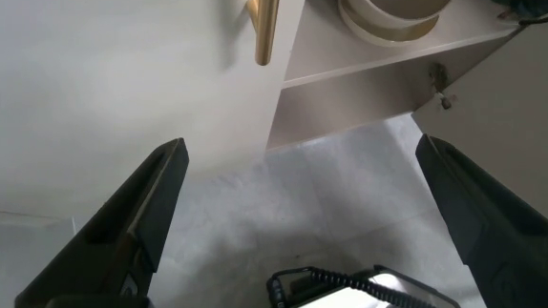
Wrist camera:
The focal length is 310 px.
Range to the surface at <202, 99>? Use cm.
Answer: 30
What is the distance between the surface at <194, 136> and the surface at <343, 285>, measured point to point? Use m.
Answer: 0.31
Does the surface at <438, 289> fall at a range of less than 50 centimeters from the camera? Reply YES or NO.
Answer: NO
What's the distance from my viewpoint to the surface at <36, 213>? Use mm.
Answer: 490
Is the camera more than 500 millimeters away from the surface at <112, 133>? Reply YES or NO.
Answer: NO
